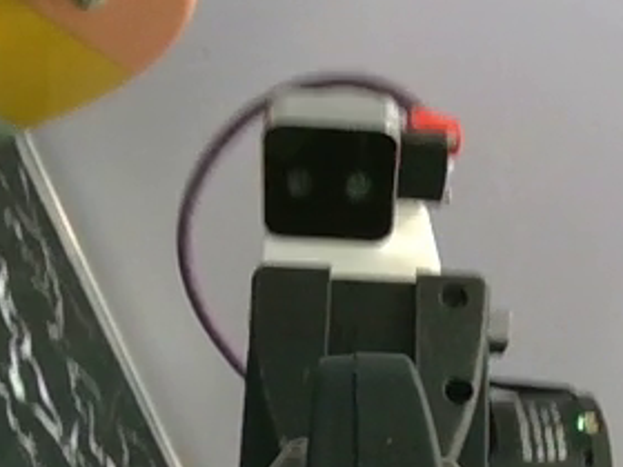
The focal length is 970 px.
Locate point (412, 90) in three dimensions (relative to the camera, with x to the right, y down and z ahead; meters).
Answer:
(0.083, -0.112, 0.782)

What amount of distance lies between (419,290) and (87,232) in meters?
0.64

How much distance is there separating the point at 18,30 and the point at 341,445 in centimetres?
46.6

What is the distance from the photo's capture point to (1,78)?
55.3 centimetres

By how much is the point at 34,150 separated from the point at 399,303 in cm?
63.5

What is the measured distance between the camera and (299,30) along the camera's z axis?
0.80 meters

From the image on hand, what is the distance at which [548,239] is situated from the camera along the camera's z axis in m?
0.77

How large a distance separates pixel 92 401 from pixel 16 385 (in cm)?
8.9

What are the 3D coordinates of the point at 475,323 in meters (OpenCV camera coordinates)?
(0.047, 0.026, 0.269)

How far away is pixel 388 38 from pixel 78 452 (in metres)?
0.40

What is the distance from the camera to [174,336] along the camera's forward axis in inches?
34.05

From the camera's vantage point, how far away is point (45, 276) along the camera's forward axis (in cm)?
75.6

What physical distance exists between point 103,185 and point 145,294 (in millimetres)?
101

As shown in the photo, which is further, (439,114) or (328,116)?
(439,114)

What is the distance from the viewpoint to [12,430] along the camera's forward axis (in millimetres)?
646

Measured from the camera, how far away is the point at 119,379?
0.80 m

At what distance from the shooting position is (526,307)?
78.2cm

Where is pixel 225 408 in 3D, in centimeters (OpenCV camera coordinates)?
(-7.5, 15.7, 85.6)

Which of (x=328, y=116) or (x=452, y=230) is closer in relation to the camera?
(x=328, y=116)

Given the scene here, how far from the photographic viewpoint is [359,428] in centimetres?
9.6
